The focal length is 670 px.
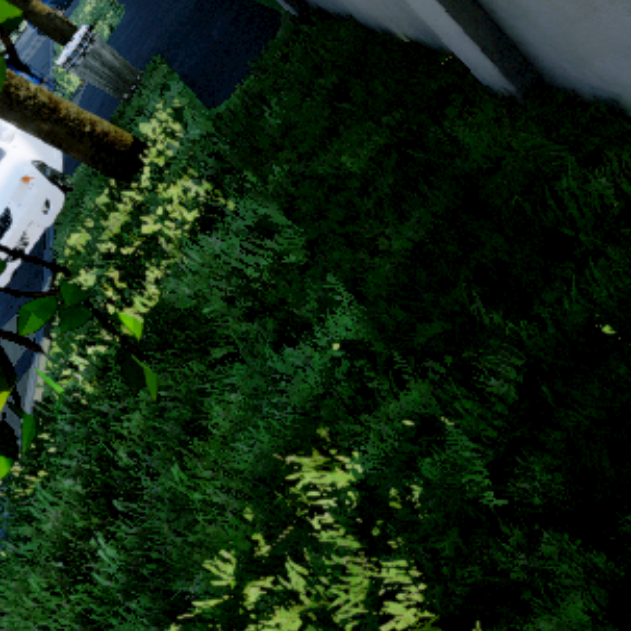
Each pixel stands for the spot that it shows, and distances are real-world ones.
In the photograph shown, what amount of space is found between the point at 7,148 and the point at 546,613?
32.6 feet

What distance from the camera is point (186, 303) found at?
4.81 meters

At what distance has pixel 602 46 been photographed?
2215 millimetres

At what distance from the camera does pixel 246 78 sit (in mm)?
6341

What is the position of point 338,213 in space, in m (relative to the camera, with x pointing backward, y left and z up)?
(-3.91, -0.15, 0.61)

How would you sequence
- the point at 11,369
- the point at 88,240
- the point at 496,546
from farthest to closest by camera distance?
the point at 88,240 → the point at 496,546 → the point at 11,369

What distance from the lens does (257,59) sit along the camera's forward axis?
6280 millimetres

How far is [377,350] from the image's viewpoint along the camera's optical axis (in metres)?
2.94

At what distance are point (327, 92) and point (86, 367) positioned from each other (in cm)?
275

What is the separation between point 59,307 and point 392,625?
1.55 m

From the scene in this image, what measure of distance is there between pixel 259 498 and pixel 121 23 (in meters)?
13.3

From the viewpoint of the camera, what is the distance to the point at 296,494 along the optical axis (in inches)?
121

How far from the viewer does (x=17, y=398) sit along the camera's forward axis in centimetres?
159

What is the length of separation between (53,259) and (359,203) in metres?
6.23

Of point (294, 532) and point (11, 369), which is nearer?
point (11, 369)

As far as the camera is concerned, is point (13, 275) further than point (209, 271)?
Yes

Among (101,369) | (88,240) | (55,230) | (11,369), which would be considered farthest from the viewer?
(55,230)

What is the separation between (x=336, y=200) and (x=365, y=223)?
1.66ft

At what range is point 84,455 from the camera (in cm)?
501

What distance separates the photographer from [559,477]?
2.07 metres

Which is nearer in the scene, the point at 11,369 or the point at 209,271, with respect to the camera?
the point at 11,369

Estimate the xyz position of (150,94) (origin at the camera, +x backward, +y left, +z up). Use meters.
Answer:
(-8.60, 2.04, 2.83)

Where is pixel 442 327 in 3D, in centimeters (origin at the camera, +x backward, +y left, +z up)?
(-302, -59, -5)
